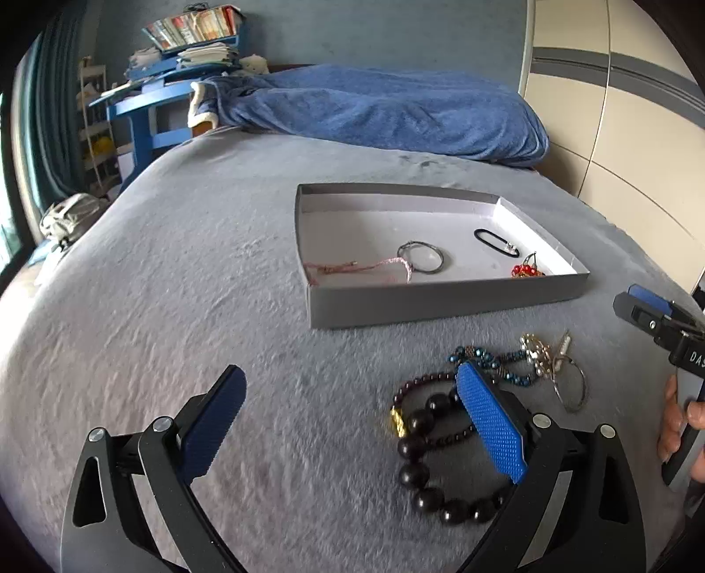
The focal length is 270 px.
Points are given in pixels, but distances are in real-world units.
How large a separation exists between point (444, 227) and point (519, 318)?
15.1 cm

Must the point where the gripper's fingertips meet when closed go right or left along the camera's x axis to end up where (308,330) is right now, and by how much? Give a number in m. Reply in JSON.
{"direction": "left", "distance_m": 0.029}

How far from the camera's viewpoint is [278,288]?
20.3 cm

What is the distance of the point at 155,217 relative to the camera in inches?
10.72

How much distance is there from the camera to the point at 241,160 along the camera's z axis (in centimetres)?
49.1

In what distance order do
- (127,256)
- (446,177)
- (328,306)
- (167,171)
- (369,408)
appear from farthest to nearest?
(446,177) > (167,171) > (127,256) > (328,306) > (369,408)

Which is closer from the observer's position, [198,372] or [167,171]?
[198,372]

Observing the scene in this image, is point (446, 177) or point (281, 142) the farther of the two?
point (281, 142)

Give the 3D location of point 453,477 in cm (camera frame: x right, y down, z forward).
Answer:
(5.0, 9.3, 10.5)

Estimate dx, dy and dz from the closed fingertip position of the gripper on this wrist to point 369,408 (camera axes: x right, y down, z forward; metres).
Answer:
(0.009, 0.028, 0.005)

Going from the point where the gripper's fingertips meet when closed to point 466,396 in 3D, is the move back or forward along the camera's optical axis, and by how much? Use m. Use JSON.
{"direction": "back", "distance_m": 0.032}

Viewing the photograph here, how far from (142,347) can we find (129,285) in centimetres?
7.8

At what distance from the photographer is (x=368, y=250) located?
0.253 m

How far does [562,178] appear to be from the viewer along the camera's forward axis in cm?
117.2

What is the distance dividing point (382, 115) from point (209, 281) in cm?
85.2

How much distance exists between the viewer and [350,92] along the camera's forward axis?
0.792 metres

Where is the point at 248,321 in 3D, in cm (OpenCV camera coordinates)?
(-7.1, 2.1, 17.4)

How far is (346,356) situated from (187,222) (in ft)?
0.822

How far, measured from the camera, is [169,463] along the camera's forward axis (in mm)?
47

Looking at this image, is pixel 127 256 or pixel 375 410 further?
pixel 127 256

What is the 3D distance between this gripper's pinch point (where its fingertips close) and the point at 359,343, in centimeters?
4.0

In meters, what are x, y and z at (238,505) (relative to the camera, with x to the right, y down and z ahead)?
(-0.051, 0.096, 0.085)

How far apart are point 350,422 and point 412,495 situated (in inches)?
1.98

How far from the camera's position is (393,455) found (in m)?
0.115

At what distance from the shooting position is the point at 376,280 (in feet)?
0.710

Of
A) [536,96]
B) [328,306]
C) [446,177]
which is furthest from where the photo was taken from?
[536,96]

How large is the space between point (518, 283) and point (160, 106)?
2.063 metres
